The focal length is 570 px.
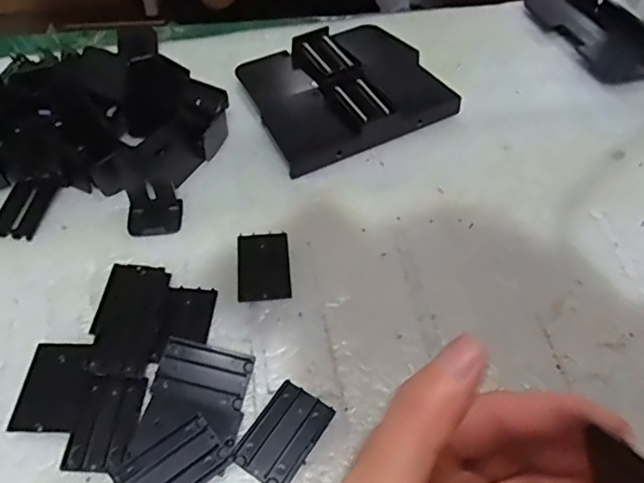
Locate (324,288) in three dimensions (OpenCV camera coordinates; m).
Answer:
(0.002, 0.032, 0.385)

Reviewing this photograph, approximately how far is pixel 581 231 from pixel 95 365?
349mm

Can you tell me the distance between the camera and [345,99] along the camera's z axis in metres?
0.472

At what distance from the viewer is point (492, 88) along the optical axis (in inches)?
20.44

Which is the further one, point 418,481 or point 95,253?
point 95,253

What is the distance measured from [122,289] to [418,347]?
0.649 ft

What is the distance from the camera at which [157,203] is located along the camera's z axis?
1.371 feet

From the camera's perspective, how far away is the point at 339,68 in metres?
0.501

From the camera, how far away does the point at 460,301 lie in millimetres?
380

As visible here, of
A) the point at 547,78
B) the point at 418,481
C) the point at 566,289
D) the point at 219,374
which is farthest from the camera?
the point at 547,78

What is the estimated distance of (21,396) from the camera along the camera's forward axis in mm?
329

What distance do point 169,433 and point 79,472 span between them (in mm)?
51

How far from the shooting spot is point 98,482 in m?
0.305

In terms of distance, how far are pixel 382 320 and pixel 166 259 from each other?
15.5 cm

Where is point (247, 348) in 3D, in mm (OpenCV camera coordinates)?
(-47, 67, 357)

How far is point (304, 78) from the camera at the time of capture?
50.0 cm

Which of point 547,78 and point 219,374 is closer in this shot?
point 219,374

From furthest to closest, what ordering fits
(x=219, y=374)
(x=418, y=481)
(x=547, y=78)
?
(x=547, y=78), (x=219, y=374), (x=418, y=481)

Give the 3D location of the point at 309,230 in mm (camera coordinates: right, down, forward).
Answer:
(-9, -8, 414)

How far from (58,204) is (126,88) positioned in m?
0.112

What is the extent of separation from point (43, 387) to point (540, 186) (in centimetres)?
37.8

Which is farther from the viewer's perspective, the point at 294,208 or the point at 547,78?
the point at 547,78

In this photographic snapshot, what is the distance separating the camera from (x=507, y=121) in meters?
0.493
